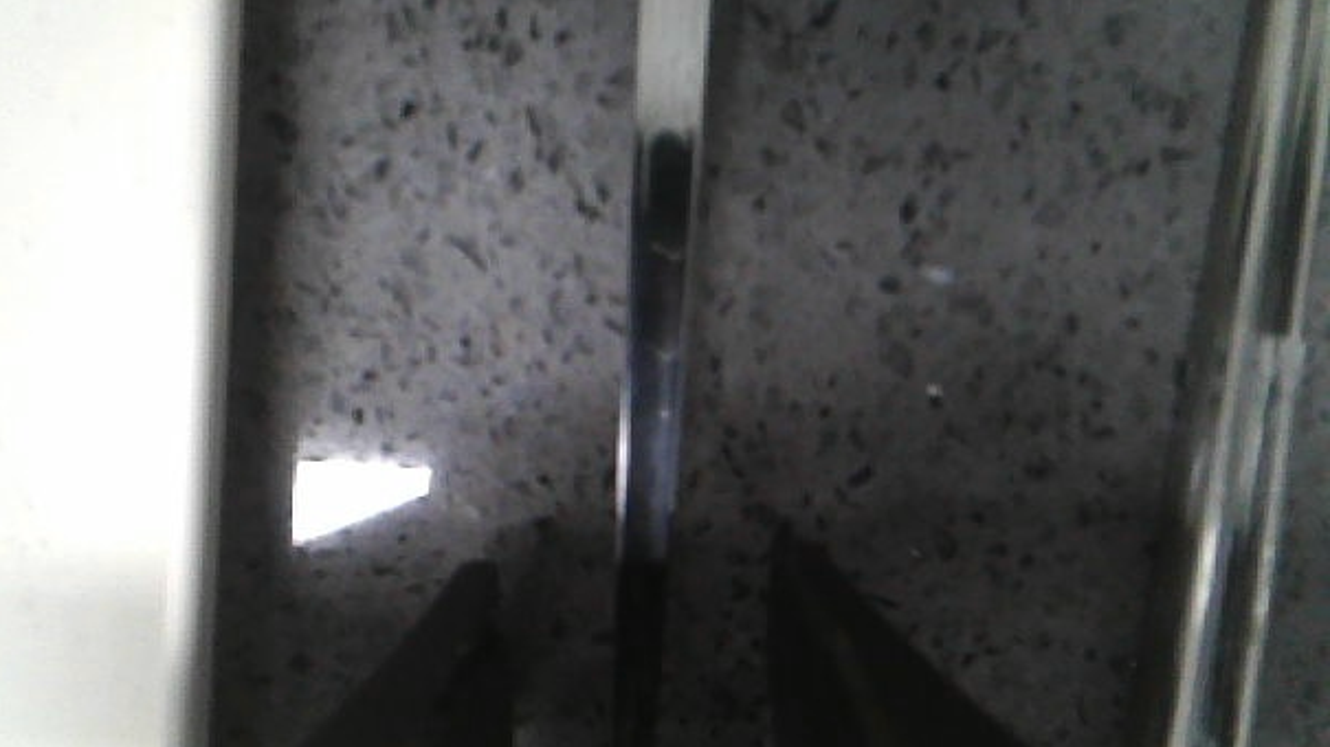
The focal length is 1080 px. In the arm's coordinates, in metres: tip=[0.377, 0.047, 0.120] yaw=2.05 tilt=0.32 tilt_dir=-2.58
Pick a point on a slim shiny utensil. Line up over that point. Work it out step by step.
Slim shiny utensil: at (1210, 596)
Spot straight below the gripper: (648, 618)
Error right in the image: about 0.064 m
Error up in the image: about 0.001 m
Image right, in the arm's axes = (cos(yaw), sin(yaw)) = (cos(2.05), sin(2.05)) = (-0.461, 0.887)
Image up, in the arm's axes = (-sin(yaw), cos(yaw)) = (-0.887, -0.461)
Move = error right * image right + error up * image up = 0.064 * (-0.461, 0.887) + 0.001 * (-0.887, -0.461) = (-0.030, 0.056) m
Goal = tip + move = (0.377, 0.047) + (-0.030, 0.056) = (0.347, 0.103) m
Length of the move = sqrt((-0.030)^2 + 0.056^2) = 0.064 m
Lined up before the move (within 0.02 m)? 0.064 >= 0.02, so no
